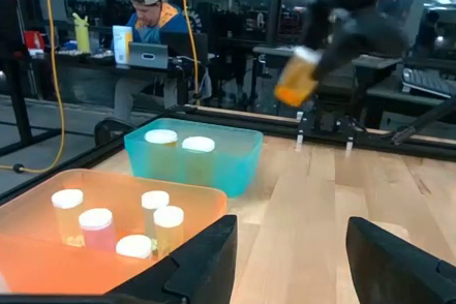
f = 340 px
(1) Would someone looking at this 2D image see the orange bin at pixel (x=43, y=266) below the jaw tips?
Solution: Yes.
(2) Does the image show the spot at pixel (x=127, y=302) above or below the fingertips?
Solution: Below.
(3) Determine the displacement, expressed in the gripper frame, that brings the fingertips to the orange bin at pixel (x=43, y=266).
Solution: 186 millimetres left, 103 millimetres down and 126 millimetres forward.
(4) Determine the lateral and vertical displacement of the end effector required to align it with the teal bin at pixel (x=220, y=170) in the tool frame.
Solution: 70 millimetres left and 95 millimetres down.
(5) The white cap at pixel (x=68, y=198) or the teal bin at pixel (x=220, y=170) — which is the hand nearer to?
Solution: The white cap.
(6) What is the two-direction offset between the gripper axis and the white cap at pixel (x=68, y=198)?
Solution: 198 millimetres left and 74 millimetres down.
